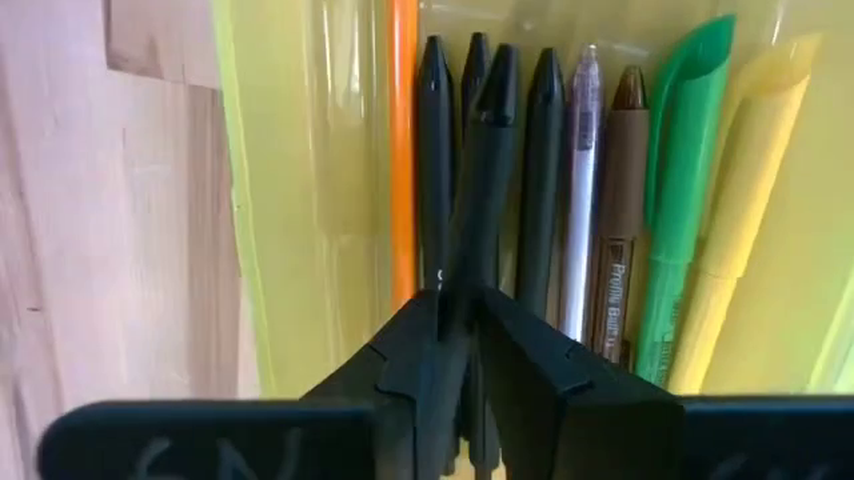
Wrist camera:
[request] If someone said the camera shows the yellow pen near 769,84 on the gripper's left, would you disagree or agree?
[reply] disagree
[request] If the green pen near 691,78 is pushed straight away from the black pen near 543,134, which way does the green pen near 691,78 slide in the image, left or right?
[reply] right
[request] Stitching this image onto the right end of a panorama, would the yellow pen near 769,84 sit nearer the stitch line than the far edge?
[reply] no
[request] Suppose a detector swapped the horizontal pixel positions of the green pen near 691,78 and the black pen near 543,134, with x growing rightward. Would the x-value it gives the green pen near 691,78 be too large or too small?
[reply] too small
